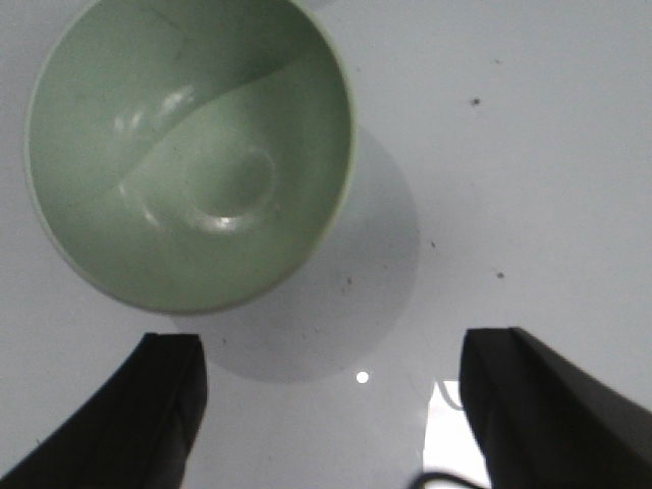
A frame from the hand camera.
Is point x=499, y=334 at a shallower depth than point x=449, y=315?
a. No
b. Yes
b.
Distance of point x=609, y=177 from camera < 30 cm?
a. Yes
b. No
a.
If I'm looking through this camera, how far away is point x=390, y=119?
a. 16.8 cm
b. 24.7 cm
b.
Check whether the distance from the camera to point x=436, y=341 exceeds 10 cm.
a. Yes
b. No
a.
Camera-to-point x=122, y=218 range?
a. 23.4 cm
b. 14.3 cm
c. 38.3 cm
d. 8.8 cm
a.
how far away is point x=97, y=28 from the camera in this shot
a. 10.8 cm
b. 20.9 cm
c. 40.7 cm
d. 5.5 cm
b.
